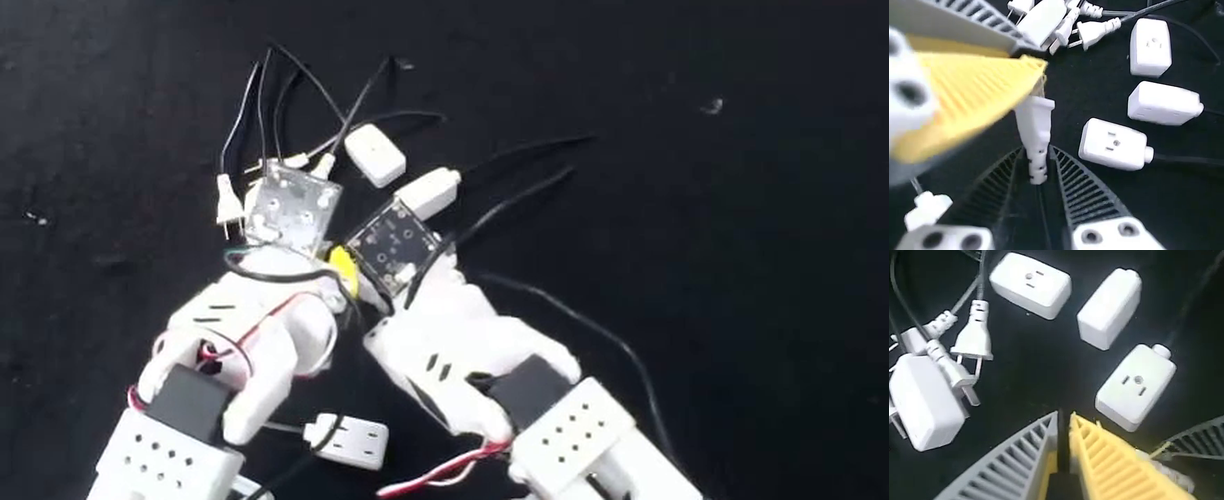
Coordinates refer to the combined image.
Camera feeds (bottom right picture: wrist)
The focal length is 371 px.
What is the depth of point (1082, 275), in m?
0.270
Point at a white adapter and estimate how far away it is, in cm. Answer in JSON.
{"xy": [925, 402], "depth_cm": 20.0}
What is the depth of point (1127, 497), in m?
0.082
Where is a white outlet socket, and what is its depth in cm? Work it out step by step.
Pixel: (1135, 386)
Endpoints: (1116, 368), (1157, 397)
Size in the image = sqrt((1157 - 1116)^2 + (397 - 368)^2) = 50 px
Real size ≈ 3.0 cm
Distance = focal length * real size / size in the image = 371 * 3.0 / 50 = 22.3 cm
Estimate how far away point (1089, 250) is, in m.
0.279
